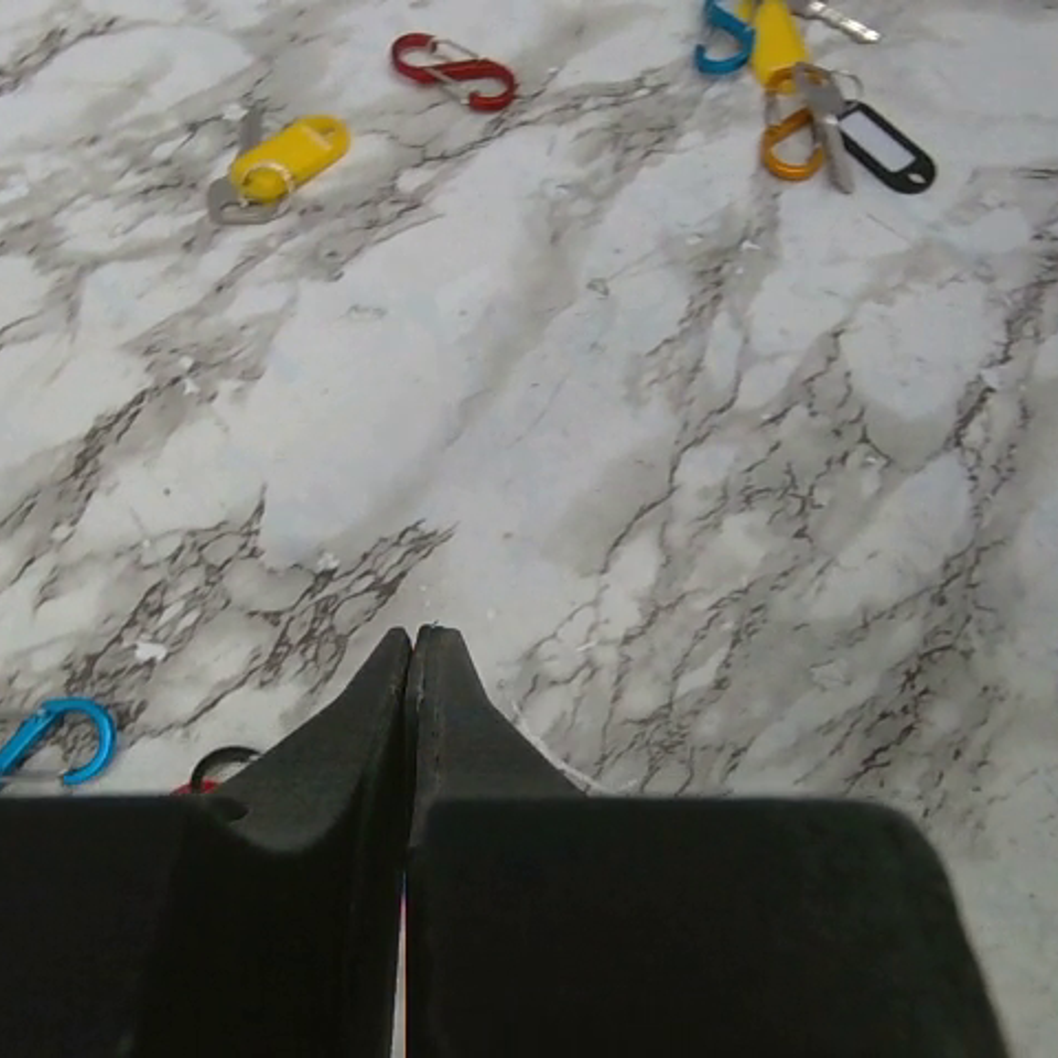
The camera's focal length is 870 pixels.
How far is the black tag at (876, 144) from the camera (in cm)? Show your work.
True size ≈ 4.2 cm
Edge pixels: (842, 115), (926, 186)
Apparent size = √((926 - 842)² + (186 - 115)²) = 110 px
Distance from the camera = focal length × true size / apparent size = 870 × 4.2 / 110 = 33.2 cm
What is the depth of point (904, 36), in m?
0.344
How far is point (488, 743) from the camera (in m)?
0.092
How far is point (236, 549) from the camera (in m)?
0.254
